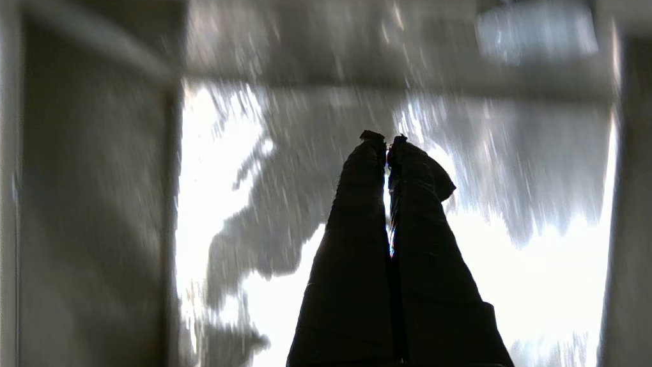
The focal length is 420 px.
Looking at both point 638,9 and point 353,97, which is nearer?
point 638,9

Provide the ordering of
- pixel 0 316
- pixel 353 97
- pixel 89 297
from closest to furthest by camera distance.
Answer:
pixel 0 316 → pixel 89 297 → pixel 353 97

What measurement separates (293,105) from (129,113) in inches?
6.25

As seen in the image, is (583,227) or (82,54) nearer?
(82,54)

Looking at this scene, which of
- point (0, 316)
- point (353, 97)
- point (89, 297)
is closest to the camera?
point (0, 316)

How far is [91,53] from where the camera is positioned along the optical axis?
0.945 ft

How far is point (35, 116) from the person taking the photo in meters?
0.250

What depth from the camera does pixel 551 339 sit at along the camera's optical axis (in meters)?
0.463

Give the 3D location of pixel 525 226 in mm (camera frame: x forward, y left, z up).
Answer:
(457, -224, -48)

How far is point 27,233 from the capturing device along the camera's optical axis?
9.88 inches

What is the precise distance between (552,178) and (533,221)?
5.2 centimetres

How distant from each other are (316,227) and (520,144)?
24.2 cm

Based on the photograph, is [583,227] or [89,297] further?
[583,227]

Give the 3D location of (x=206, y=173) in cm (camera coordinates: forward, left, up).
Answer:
(45.0, 12.7, 1.1)

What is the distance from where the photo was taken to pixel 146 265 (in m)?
0.410

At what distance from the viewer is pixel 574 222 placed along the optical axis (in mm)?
453

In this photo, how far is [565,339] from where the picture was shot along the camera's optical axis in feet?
1.514

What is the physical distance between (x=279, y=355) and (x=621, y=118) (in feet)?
1.489

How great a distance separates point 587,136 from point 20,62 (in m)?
0.504

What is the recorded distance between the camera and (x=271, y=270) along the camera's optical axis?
0.462 m

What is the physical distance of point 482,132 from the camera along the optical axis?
44.9 centimetres

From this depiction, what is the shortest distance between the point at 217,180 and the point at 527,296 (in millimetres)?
369

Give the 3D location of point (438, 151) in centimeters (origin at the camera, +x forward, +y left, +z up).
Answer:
(45.0, -12.3, 3.5)
